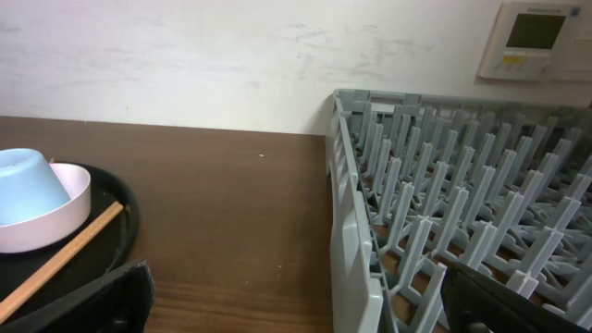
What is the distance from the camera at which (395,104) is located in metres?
0.58

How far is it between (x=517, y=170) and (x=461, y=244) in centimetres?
21.3

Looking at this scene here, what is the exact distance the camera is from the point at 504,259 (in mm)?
344

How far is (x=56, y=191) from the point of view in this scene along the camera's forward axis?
0.33m

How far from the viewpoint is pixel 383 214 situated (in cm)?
38.2

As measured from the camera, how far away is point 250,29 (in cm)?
53.2

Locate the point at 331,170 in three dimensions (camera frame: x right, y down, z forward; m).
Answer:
(0.054, 0.008, 0.423)

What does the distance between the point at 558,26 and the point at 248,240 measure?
624 mm

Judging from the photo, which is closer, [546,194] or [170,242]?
[170,242]

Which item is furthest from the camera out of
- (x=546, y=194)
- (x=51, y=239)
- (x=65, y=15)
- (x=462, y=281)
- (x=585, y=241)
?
(x=65, y=15)

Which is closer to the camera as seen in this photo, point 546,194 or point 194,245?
point 194,245

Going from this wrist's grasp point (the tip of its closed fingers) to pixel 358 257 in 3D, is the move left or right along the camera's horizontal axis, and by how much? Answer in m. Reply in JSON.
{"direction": "right", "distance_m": 0.045}

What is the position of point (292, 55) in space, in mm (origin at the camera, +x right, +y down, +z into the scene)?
(-1, -203, 553)

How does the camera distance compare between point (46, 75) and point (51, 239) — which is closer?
point (51, 239)

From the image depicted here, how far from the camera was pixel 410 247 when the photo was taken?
0.859 ft

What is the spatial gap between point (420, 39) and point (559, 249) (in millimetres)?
383

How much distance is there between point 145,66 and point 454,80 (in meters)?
0.59

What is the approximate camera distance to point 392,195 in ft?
1.24

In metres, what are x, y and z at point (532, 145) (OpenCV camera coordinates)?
(0.406, -0.033, 0.504)

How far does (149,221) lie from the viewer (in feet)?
1.21

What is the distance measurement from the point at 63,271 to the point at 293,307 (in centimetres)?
23.1

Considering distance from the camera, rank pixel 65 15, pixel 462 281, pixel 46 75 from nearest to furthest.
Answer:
pixel 462 281 → pixel 65 15 → pixel 46 75

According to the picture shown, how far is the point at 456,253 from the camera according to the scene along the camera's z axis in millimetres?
339

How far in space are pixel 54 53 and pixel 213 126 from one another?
0.32 metres

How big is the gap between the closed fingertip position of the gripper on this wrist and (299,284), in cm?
22.1

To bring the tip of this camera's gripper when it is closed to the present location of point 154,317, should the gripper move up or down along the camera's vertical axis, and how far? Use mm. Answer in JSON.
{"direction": "down", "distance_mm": 99}

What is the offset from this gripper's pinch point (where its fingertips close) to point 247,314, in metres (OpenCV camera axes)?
(-0.041, 0.099, 0.174)
